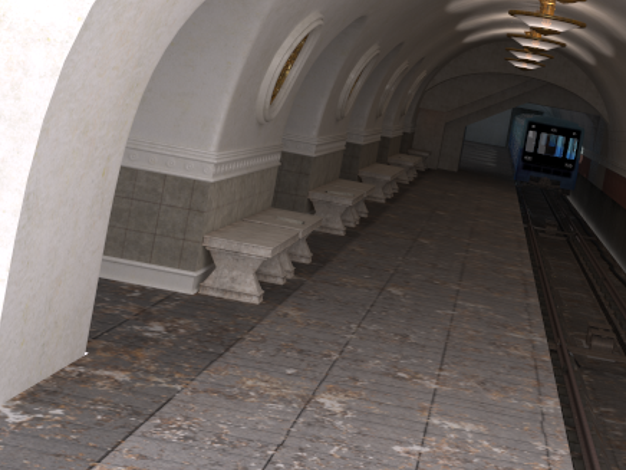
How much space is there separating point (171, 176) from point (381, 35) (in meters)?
7.54

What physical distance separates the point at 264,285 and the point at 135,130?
2.06 metres

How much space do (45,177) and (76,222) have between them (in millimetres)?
763

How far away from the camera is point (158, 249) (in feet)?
36.8

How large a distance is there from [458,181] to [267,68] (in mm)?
21445

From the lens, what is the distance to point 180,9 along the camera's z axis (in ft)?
26.7

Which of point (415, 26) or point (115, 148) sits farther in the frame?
point (415, 26)

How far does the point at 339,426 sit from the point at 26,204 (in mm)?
2271

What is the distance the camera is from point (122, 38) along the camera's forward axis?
740 cm

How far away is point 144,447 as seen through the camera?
6.79 meters

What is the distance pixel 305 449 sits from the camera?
283 inches

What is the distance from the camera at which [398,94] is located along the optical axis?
2862 centimetres

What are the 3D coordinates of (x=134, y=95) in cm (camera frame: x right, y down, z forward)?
(-112, -88, 815)

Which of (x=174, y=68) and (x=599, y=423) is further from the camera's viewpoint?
(x=599, y=423)

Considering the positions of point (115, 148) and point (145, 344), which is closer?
point (115, 148)

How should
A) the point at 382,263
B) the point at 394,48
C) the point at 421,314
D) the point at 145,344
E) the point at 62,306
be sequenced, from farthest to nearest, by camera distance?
the point at 394,48
the point at 382,263
the point at 421,314
the point at 145,344
the point at 62,306

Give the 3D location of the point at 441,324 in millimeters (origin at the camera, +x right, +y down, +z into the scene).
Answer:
(1174, 815, 11718)

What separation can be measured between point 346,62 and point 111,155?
907cm

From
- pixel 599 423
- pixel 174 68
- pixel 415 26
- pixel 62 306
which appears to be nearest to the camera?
pixel 62 306

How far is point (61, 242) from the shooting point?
24.8 ft

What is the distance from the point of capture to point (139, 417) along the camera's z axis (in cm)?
731

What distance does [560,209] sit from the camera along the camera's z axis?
4268cm

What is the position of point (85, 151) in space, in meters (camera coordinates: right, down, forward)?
(-1.31, -0.49, 7.58)
